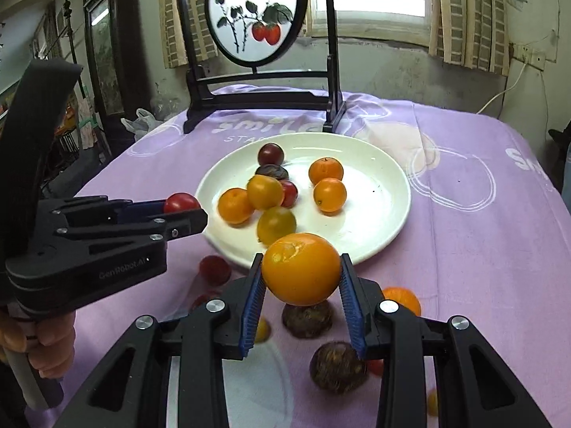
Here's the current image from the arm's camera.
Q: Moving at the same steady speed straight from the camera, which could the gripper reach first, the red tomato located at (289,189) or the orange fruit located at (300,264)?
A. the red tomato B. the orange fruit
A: B
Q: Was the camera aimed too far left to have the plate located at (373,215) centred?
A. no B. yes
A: B
